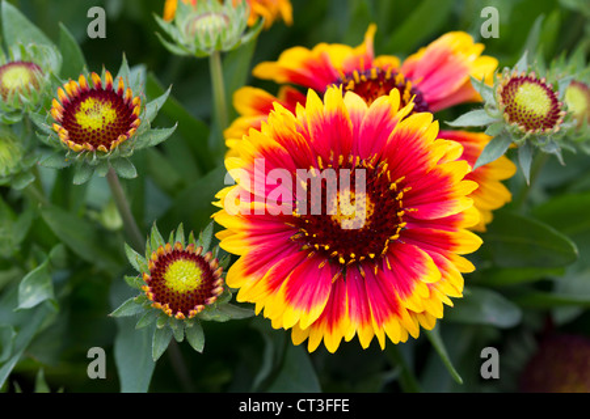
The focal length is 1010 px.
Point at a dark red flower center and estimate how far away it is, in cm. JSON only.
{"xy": [350, 211], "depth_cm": 30.2}
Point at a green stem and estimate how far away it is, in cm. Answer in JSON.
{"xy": [218, 94], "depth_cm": 34.0}
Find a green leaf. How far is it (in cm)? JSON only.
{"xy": [526, 242], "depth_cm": 34.9}
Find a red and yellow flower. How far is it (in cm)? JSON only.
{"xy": [375, 80], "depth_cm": 33.1}
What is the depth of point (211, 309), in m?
0.286
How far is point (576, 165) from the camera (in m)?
0.406
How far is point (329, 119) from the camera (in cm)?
29.4
